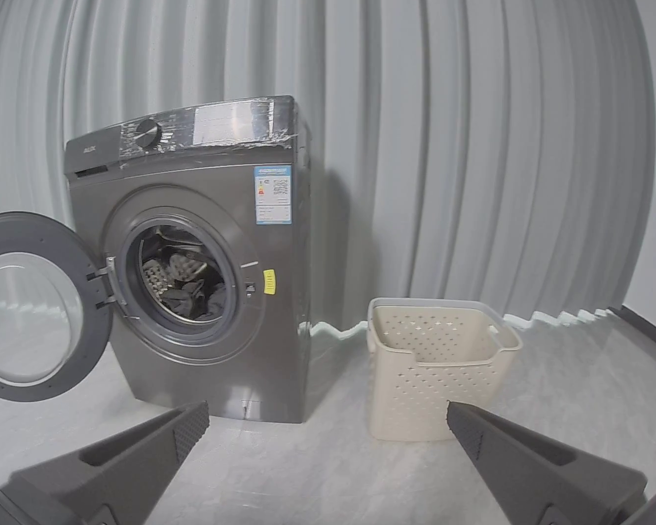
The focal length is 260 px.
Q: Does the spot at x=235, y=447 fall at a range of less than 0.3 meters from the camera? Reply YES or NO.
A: NO.
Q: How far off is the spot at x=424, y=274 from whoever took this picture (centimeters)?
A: 112.7 centimeters.
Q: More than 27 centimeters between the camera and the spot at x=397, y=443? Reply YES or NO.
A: YES.
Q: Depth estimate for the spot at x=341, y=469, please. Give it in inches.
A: 21.7 inches.
